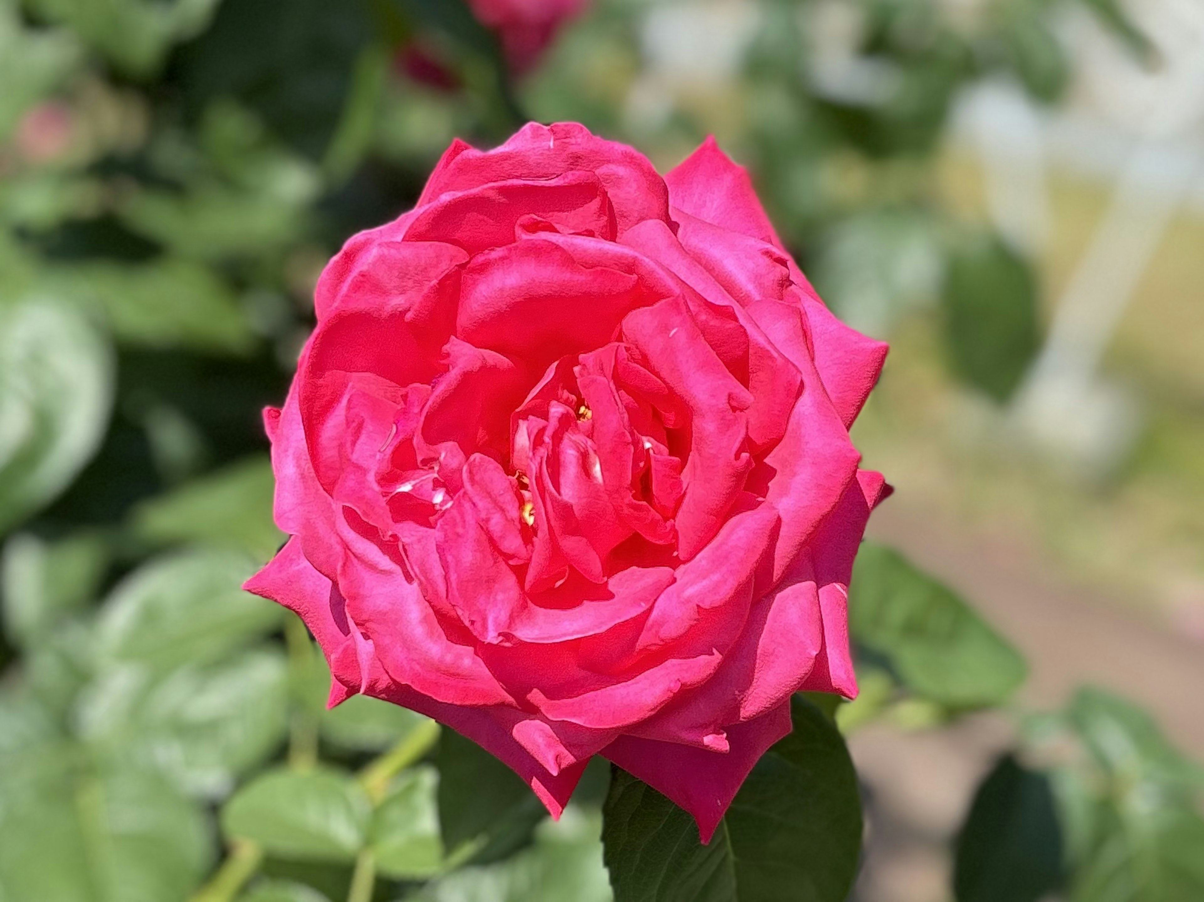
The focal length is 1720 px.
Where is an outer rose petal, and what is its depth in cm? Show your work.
Pixel: (557, 161)
Endpoints: (440, 161), (663, 180)
Size in pixels = √((663 − 440)² + (180 − 161)²) = 224 px
True size ≈ 3.6 cm
Depth = focal length × true size / size in pixels = 1720 × 3.6 / 224 = 27.6 cm
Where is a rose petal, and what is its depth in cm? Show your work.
Pixel: (707, 416)
Endpoints: (673, 298), (721, 524)
Size in pixels = √((721 − 673)² + (524 − 298)²) = 231 px
True size ≈ 3.5 cm
Depth = focal length × true size / size in pixels = 1720 × 3.5 / 231 = 26.1 cm
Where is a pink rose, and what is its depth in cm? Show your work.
Pixel: (579, 466)
Endpoints: (497, 148), (704, 836)
Size in pixels = √((704 − 497)² + (836 − 148)²) = 718 px
True size ≈ 11.3 cm
Depth = focal length × true size / size in pixels = 1720 × 11.3 / 718 = 27.1 cm
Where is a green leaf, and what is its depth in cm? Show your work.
Pixel: (192, 719)
Endpoints: (81, 724), (286, 715)
Size in pixels = √((286 − 81)² + (724 − 715)²) = 205 px
True size ≈ 5.0 cm
Depth = focal length × true size / size in pixels = 1720 × 5.0 / 205 = 42.0 cm
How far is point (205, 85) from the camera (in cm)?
53.6
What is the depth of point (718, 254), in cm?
27.6
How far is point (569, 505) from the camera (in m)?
0.271
